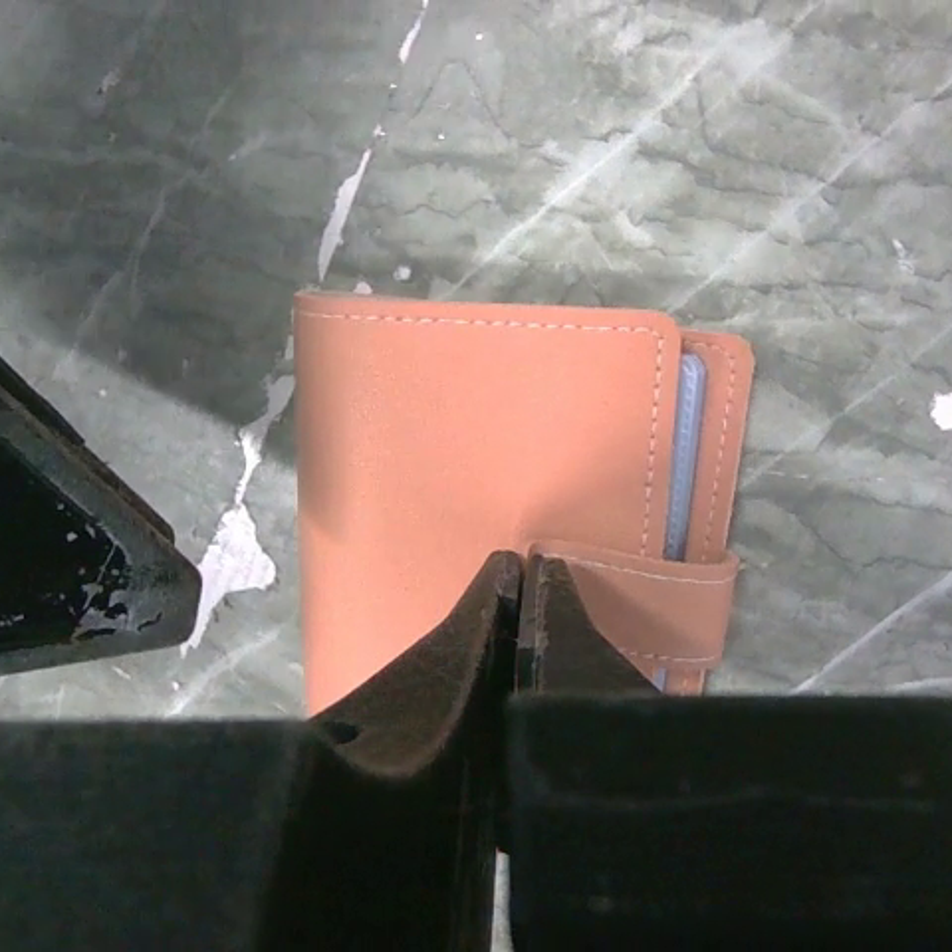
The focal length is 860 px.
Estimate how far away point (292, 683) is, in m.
0.191
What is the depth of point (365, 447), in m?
0.156
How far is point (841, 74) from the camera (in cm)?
14.4
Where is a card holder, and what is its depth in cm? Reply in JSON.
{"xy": [486, 411], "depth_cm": 15.3}
